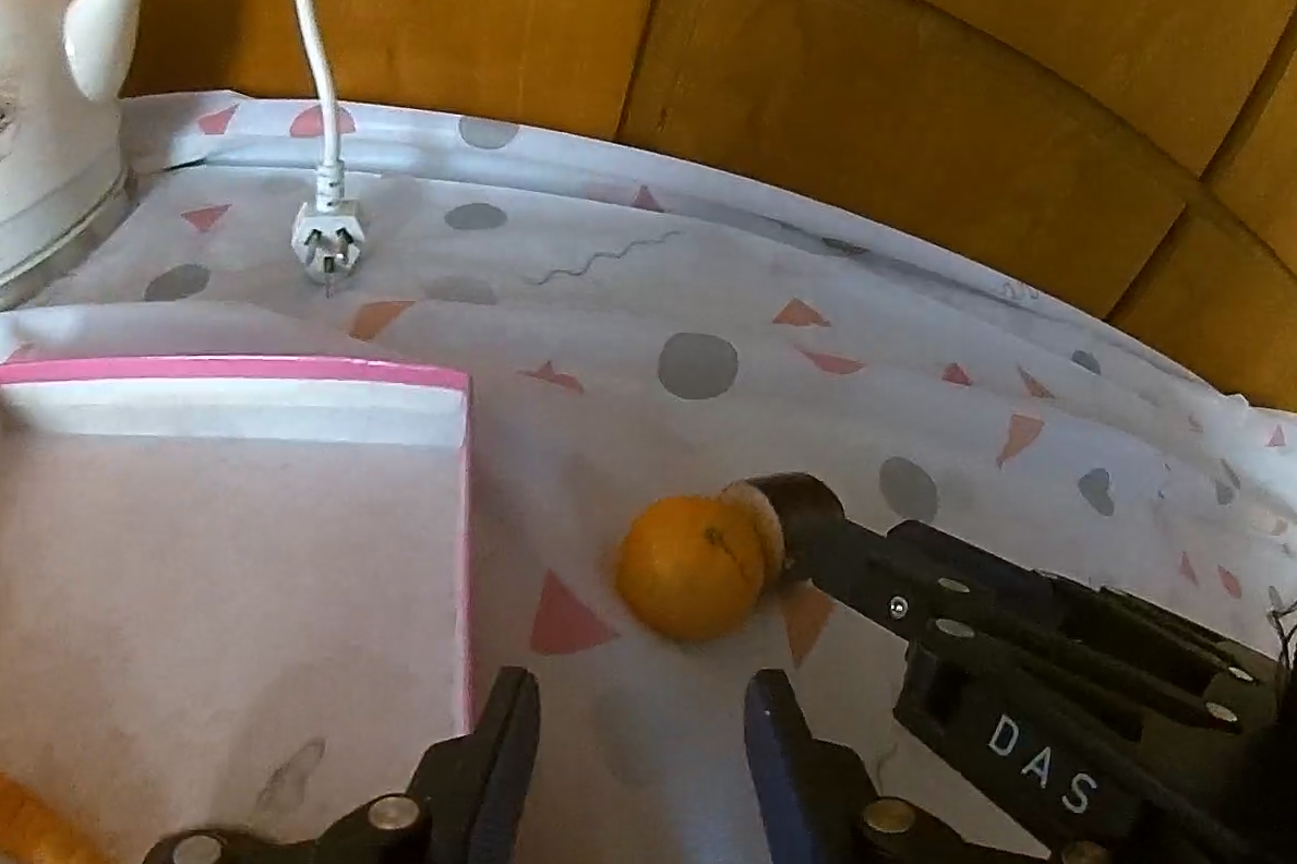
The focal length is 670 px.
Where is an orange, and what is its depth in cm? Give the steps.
Position in the image: (692, 567)
Edge pixels: (617, 568), (765, 568)
Apparent size = 765 - 617 = 148 px
True size ≈ 4.0 cm
Depth = focal length * true size / apparent size = 670 * 4.0 / 148 = 18.1 cm
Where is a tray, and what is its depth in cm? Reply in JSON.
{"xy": [177, 592], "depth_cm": 15.1}
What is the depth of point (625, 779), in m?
0.161
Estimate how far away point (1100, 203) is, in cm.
34.0
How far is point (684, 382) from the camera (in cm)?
24.9
